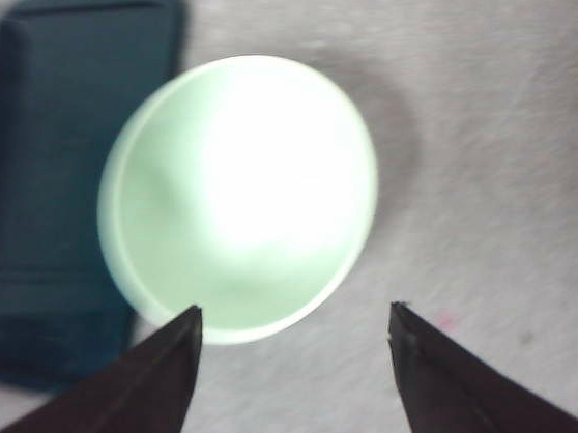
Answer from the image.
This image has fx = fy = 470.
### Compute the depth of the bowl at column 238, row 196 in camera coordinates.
0.29 m.

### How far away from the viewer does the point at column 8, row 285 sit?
0.32 m.

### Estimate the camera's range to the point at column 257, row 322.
0.22 m.

